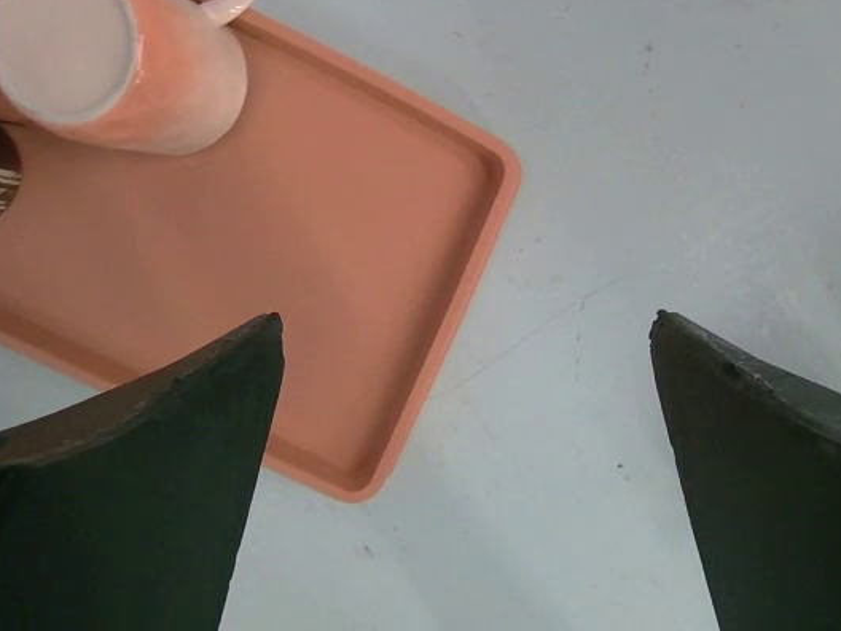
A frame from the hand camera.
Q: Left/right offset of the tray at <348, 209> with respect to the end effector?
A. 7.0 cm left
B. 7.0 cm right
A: A
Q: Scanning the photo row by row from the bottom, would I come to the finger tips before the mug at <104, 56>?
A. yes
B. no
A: A
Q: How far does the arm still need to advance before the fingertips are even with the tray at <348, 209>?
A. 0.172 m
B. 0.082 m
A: A
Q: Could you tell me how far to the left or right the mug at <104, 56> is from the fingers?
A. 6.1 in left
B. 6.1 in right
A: A
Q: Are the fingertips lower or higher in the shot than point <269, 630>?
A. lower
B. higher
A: B
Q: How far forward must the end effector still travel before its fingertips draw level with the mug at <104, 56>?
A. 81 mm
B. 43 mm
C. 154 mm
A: C
